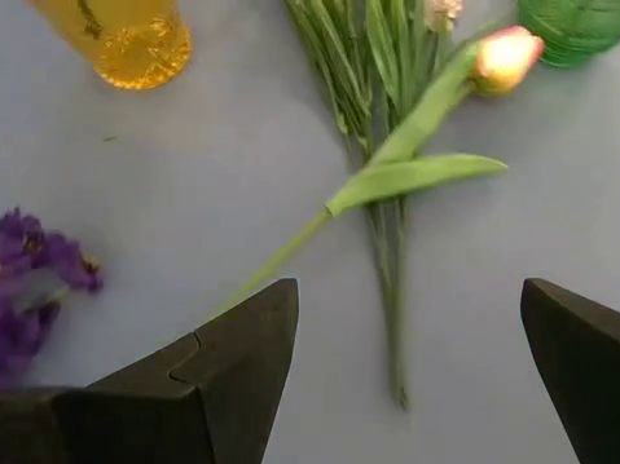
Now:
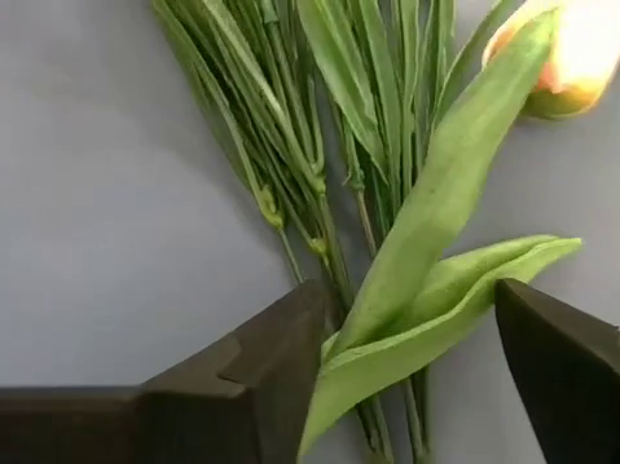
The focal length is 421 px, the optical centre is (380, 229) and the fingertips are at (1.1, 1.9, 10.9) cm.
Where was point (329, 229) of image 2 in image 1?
[371, 136]
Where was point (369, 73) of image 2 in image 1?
[398, 63]
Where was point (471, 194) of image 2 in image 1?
[437, 118]
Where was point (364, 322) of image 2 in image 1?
[378, 161]
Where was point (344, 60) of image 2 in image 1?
[389, 56]
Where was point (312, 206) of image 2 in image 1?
[363, 123]
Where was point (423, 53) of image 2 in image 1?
[429, 56]
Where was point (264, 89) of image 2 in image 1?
[347, 67]
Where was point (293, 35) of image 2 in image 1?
[363, 45]
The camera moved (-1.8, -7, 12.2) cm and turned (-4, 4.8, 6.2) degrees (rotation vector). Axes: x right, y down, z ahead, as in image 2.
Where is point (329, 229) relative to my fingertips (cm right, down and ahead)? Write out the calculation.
Same point in image 1: (371, 136)
Lens distortion: small
Without the rotation = (371, 136) rotated by (4, -4.8, -6.2) degrees = (323, 107)
Disparity in y = 107 - 229 = -122 px
Pixels from centre = 107 - 229 = -122 px
Depth = (focal length × move down - pixels from centre × move ahead) / disparity = (421 × (-7) - (-122) × 12.2) / (-122) = (-2947 - (-1488.4)) / (-122) = -1458.6 / (-122) = 12.0 cm
Right of the camera = (x - centre x) × depth / focal length = (329 - 380) × 12.0 / 421 = -1.5 cm
Down from the camera = (y - centre y) × depth / focal length = (229 - 229) × 12.0 / 421 = 0.0 cm
From the fingertips = (right, down, depth) - fingertips = (-1.5, 0.0, 12.0) - (1.1, 1.9, 10.9) = (-2.6, -1.9, 1.1) cm
Between the fingers? no
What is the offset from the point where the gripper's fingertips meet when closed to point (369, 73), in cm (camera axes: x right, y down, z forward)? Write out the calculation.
Same point in image 1: (398, 63)
Lens distortion: small
Without the rotation = (398, 63) rotated by (4, -4.8, -6.2) degrees = (343, 29)
Disparity in y = 29 - 73 = -44 px
Pixels from centre = 29 - 229 = -200 px
Depth = (focal length × move down - pixels from centre × move ahead) / disparity = (421 × (-7) - (-200) × 12.2) / (-44) = (-2947 - (-2440)) / (-44) = -507 / (-44) = 11.5 cm
Right of the camera = (x - centre x) × depth / focal length = (369 - 380) × 11.5 / 421 = -0.3 cm
Down from the camera = (y - centre y) × depth / focal length = (73 - 229) × 11.5 / 421 = -4.3 cm
From the fingertips = (right, down, depth) - fingertips = (-0.3, -4.3, 11.5) - (1.1, 1.9, 10.9) = (-1.4, -6.2, 0.6) cm
Between the fingers? no
